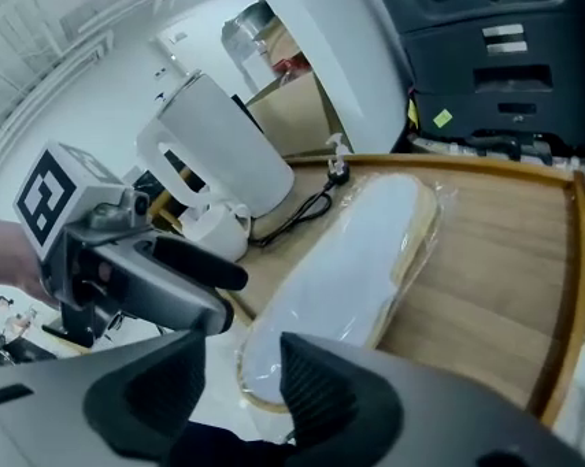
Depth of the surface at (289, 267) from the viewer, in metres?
Maybe 0.275m.
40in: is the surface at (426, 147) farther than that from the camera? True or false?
false
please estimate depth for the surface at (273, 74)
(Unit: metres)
I'd say 1.081m.
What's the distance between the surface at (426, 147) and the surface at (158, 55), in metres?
That's roughly 3.484m.
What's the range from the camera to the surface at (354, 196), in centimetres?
29.0cm from the camera.
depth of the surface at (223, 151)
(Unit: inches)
I'd estimate 12.0in.
